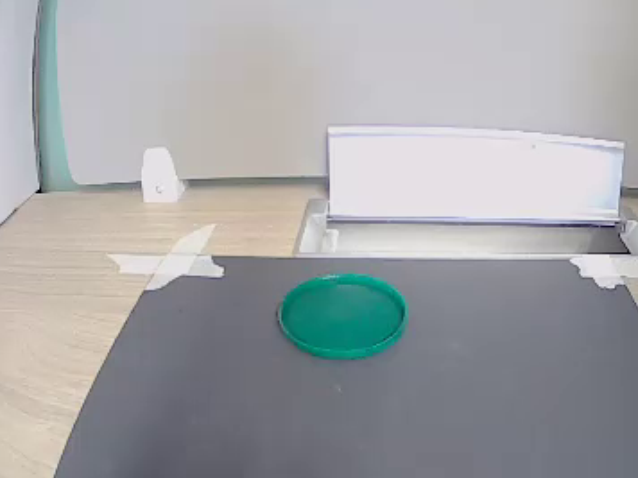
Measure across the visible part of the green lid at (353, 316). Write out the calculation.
Real size ≈ 8.7 cm
Edge pixels: (280, 316), (407, 316)
Size in pixels = 407 − 280 = 127 px
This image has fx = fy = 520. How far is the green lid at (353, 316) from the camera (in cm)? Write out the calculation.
Distance from the camera = focal length × real size ÷ size in pixels = 520 × 8.7 ÷ 127 = 35.6 cm
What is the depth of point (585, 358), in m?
0.297
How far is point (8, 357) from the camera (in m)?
0.284
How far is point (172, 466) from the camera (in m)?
0.227
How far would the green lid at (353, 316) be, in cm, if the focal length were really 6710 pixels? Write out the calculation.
Distance from the camera = focal length × real size ÷ size in pixels = 6710 × 8.7 ÷ 127 = 459.7 cm
